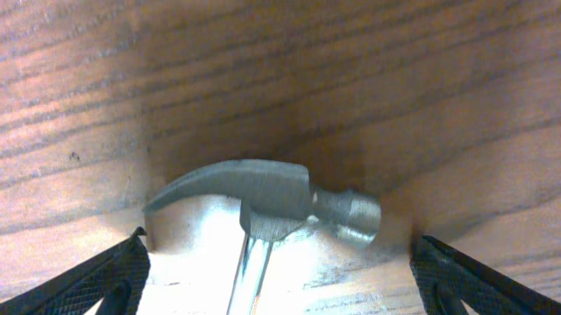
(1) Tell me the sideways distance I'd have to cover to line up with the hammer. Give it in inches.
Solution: 0.1 inches to the right.
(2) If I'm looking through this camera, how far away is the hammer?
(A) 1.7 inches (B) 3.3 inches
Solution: (B)
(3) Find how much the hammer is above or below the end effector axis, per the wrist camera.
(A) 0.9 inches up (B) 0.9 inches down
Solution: (A)
